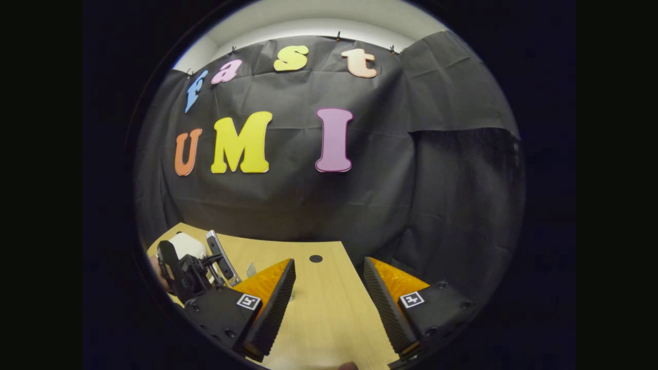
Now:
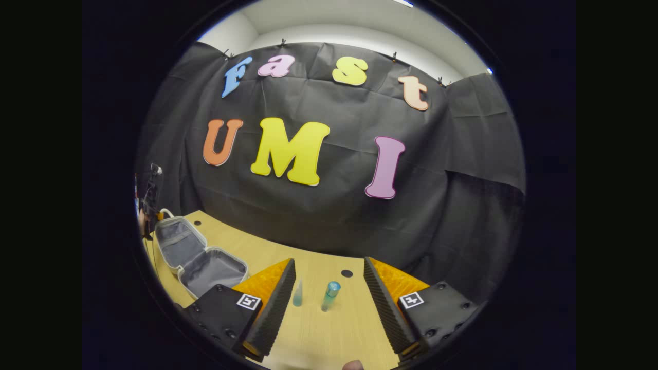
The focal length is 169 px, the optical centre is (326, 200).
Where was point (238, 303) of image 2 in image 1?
on the gripper
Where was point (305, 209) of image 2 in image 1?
[255, 200]
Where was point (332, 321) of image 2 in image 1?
[295, 310]
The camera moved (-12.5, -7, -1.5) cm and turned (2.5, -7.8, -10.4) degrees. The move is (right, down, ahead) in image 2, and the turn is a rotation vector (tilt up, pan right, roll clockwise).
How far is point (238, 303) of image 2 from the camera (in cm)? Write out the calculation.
Same point in image 1: it moves with the camera, so can't triangulate
Depth by eye ≈ 6.3 cm
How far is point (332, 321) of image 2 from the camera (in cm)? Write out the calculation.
Same point in image 1: (295, 310)
Lens distortion: too large to triangulate
Depth by eye ≈ 40.1 cm
